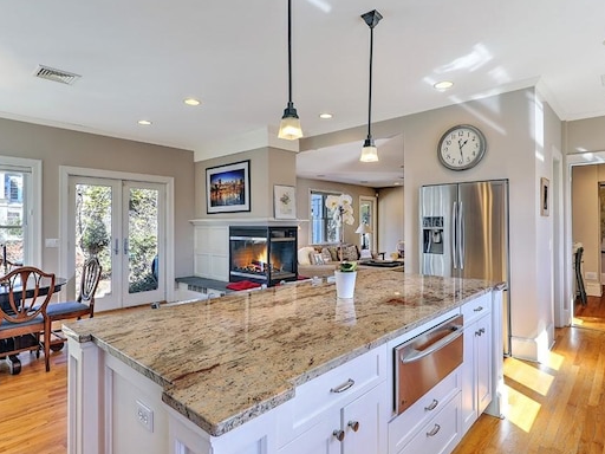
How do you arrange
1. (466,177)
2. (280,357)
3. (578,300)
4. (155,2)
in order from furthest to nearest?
1. (578,300)
2. (466,177)
3. (155,2)
4. (280,357)

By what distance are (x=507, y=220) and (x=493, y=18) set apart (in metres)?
1.88

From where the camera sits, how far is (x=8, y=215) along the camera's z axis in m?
4.46

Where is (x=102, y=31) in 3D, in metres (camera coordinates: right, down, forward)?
(-1.36, -1.33, 2.47)

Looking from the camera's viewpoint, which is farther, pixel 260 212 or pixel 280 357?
pixel 260 212

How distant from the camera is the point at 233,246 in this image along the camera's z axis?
5.69m

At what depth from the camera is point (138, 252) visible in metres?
5.73

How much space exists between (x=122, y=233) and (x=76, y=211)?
2.29 ft

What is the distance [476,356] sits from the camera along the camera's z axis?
2.21 metres

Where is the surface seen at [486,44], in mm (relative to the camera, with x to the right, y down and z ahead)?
(1343, -1336, 2672)

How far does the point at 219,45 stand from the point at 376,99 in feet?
5.99

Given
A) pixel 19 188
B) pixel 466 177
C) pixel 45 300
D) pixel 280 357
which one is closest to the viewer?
pixel 280 357

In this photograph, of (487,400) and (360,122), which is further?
(360,122)

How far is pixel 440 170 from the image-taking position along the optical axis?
13.0 ft

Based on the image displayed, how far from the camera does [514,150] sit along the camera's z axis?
3.48 metres

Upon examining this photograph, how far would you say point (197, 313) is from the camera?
1.77 metres

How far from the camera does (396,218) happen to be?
10405mm

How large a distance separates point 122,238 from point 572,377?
5624 mm

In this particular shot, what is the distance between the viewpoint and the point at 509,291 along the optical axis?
3.55m

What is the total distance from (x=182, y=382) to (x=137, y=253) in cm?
521

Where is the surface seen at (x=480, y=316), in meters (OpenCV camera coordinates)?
(1.09, 0.55, 2.27)

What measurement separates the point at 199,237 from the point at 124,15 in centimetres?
435

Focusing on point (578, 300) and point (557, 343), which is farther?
point (578, 300)
